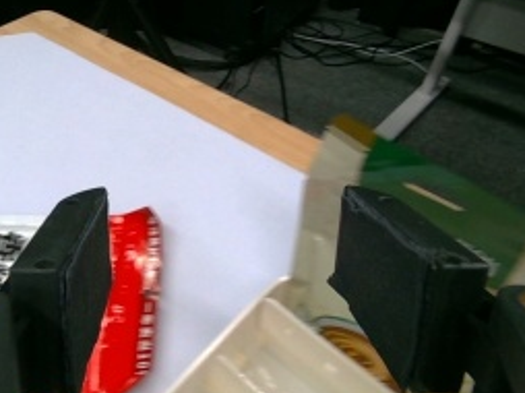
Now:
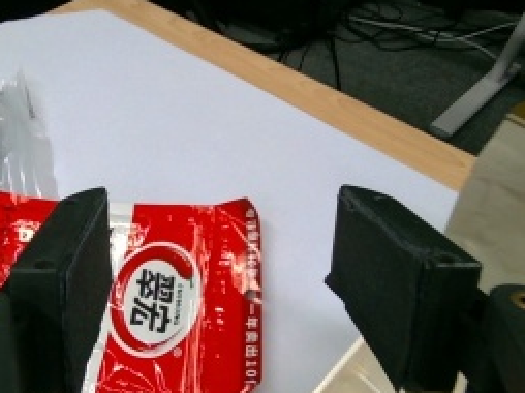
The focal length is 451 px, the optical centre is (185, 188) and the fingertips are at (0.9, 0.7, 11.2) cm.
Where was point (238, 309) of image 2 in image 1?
[136, 307]
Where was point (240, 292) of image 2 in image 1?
[139, 292]
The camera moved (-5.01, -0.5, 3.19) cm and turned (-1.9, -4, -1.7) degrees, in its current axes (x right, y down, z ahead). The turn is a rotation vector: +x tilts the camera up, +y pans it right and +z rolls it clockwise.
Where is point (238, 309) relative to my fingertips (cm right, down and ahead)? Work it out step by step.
Match in image 1: (136, 307)
Lens distortion: small
With the camera's turn undone = (136, 307) rotated by (1.9, 4, 1.7) degrees = (165, 290)
Shift in x = 165 − 238 = -73 px
Pixels from centre = 165 − 185 = -20 px
Depth = (focal length × move right − pixels from centre × move ahead) / shift = (451 × (-5.01) − (-20) × 3.19) / (-73) = (-2259.51 − (-63.8)) / (-73) = -2195.71 / (-73) = 30.1 cm
Right of the camera = (x − centre x) × depth / focal length = (238 − 185) × 30.1 / 451 = 3.5 cm
Down from the camera = (y − centre y) × depth / focal length = (309 − 188) × 30.1 / 451 = 8.1 cm
Offset = (right, down, depth) − fingertips = (3.5, 8.1, 30.1) − (0.9, 0.7, 11.2) = (2.6, 7.4, 18.9) cm
Would closing now pinch that exact spot? no
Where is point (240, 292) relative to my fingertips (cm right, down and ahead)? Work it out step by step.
Match in image 1: (139, 292)
Lens distortion: small
With the camera's turn undone = (139, 292) rotated by (1.9, 4, 1.7) degrees = (168, 275)
Shift in x = 168 − 240 = -72 px
Pixels from centre = 168 − 185 = -17 px
Depth = (focal length × move right − pixels from centre × move ahead) / shift = (451 × (-5.01) − (-17) × 3.19) / (-72) = (-2259.51 − (-54.23)) / (-72) = -2205.28 / (-72) = 30.6 cm
Right of the camera = (x − centre x) × depth / focal length = (240 − 185) × 30.6 / 451 = 3.7 cm
Down from the camera = (y − centre y) × depth / focal length = (292 − 188) × 30.6 / 451 = 7.1 cm
Offset = (right, down, depth) − fingertips = (3.7, 7.1, 30.6) − (0.9, 0.7, 11.2) = (2.8, 6.4, 19.4) cm
Would closing now pinch that exact spot? no
